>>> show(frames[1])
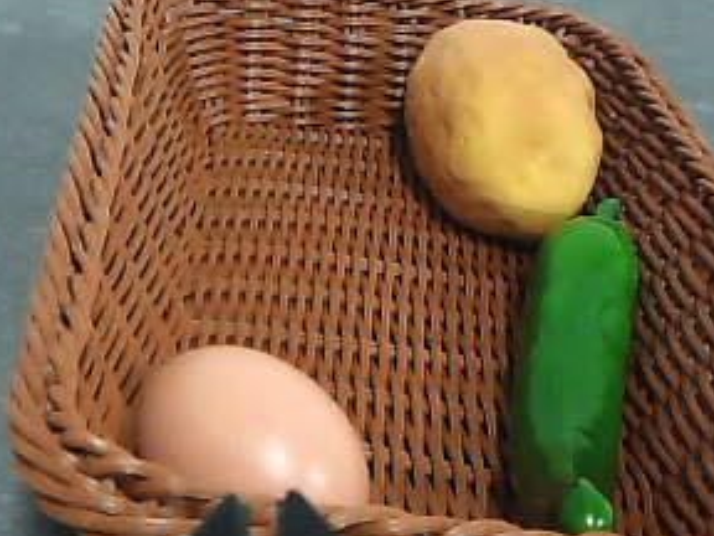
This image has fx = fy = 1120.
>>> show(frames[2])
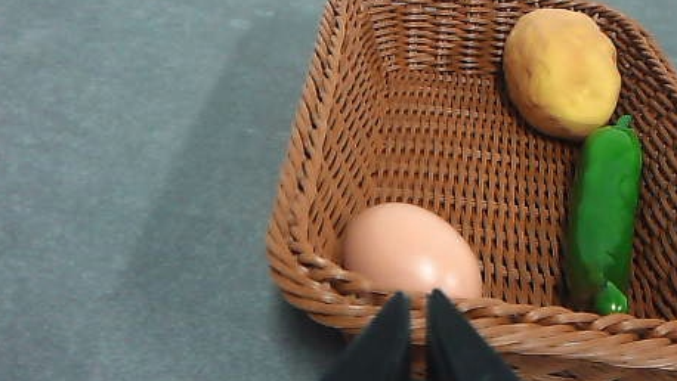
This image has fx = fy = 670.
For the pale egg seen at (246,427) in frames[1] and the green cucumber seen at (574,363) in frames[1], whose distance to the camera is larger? The green cucumber, by depth.
